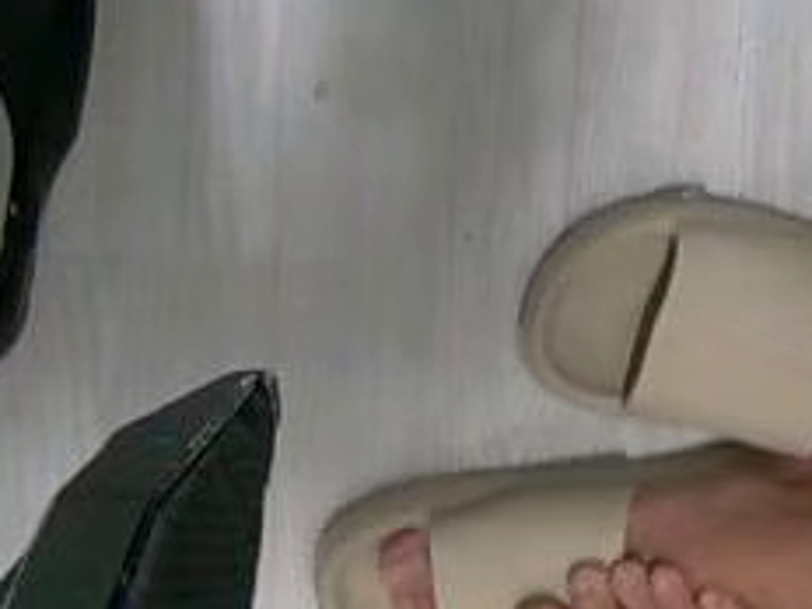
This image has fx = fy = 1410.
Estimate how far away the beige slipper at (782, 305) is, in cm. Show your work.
True size ≈ 9.6 cm
Edge pixels: (751, 441), (802, 223)
Size in the image = √((802 − 751)² + (441 − 223)²) = 224 px
Distance from the camera = focal length × true size ÷ size in the image = 1410 × 9.6 ÷ 224 = 60.4 cm
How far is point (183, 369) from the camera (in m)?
0.59
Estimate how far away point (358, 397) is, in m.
0.62
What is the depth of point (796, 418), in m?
0.60
